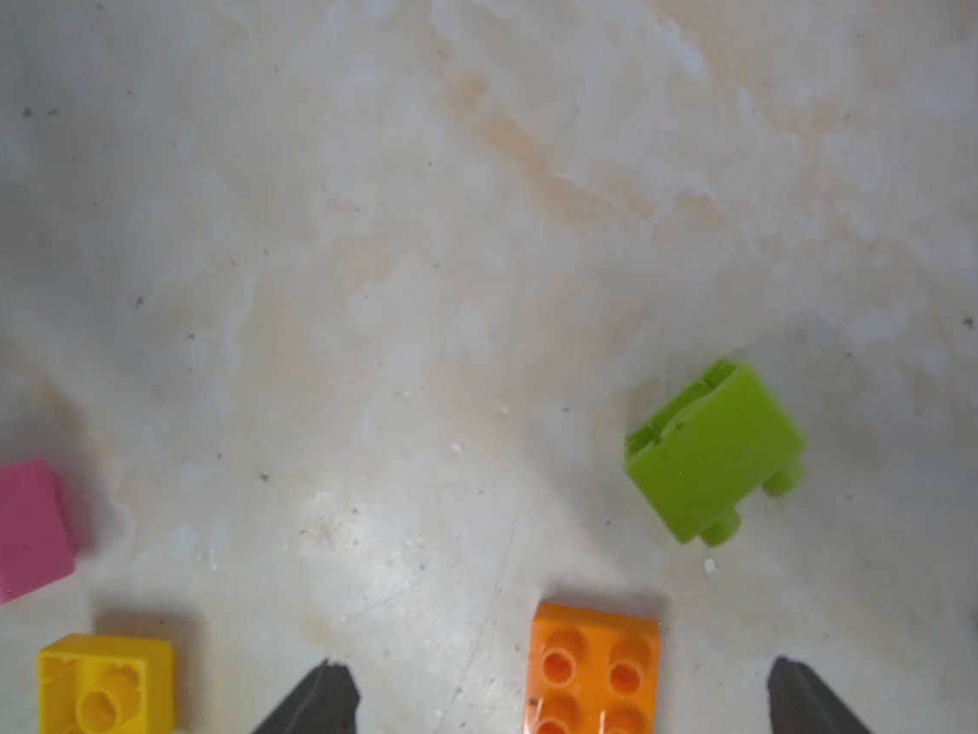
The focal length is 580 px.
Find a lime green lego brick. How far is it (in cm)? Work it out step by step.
Pixel: (721, 442)
Edges: (654, 505), (778, 405)
Size in pixels = √((778 - 654)² + (505 - 405)²) = 159 px
True size ≈ 3.1 cm
Depth = focal length · true size / size in pixels = 580 · 3.1 / 159 = 11.3 cm
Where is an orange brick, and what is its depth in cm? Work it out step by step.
Pixel: (594, 654)
Edges: (525, 716), (653, 727)
Size in pixels = √((653 - 525)² + (727 - 716)²) = 128 px
True size ≈ 3.1 cm
Depth = focal length · true size / size in pixels = 580 · 3.1 / 128 = 14.0 cm
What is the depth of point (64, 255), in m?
0.164
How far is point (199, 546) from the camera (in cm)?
16.3
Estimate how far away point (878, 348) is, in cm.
13.8
